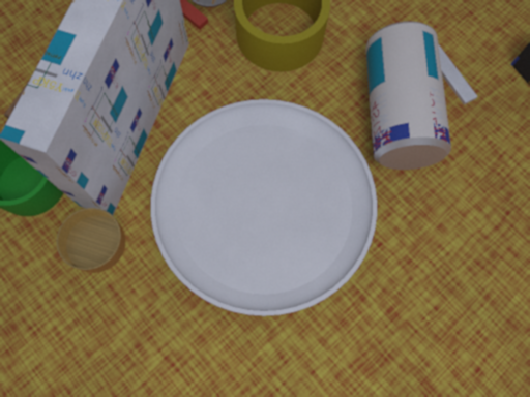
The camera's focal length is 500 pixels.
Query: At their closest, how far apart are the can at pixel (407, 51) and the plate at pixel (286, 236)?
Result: 0.008 m.
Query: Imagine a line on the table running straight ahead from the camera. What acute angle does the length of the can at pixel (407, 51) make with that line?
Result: 2°.
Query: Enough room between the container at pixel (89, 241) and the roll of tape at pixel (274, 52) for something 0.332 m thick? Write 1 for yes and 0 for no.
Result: 0
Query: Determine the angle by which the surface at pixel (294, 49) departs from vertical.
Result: 0°.
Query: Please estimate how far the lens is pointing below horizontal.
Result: 72°.
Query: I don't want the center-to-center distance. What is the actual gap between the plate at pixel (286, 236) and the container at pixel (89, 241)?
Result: 0.027 m.
